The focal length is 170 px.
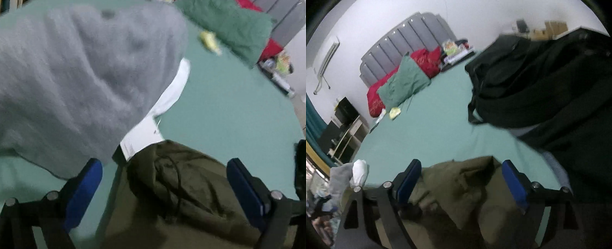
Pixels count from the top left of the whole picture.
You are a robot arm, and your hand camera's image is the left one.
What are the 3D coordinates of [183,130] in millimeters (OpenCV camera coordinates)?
(58, 13, 320)

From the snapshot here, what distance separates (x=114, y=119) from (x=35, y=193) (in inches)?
5.69

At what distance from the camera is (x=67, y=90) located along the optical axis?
0.371ft

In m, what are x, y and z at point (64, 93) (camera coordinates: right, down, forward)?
(-0.067, -0.022, 0.113)

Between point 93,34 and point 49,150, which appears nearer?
point 93,34

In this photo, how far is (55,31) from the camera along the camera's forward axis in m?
0.093

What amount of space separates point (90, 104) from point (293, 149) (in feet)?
2.810

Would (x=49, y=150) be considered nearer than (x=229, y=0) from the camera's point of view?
Yes

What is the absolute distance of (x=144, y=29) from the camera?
4.99 inches

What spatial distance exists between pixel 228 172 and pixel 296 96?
7.760 feet

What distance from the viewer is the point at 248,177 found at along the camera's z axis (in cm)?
8.5

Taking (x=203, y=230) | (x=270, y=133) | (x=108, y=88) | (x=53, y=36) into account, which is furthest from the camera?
(x=270, y=133)

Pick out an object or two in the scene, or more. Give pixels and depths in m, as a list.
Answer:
- olive-green garment (179,203): 0.206 m
- grey fleecy garment (69,80): 0.110 m
- green bed sheet (220,102): 0.442 m
- green pillow (225,20): 0.766 m

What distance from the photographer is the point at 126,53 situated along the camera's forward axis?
12.7 centimetres

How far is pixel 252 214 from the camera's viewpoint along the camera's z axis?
0.226ft

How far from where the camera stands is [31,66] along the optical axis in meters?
0.089

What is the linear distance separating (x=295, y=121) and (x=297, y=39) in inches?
44.20

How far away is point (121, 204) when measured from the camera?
19.8 centimetres
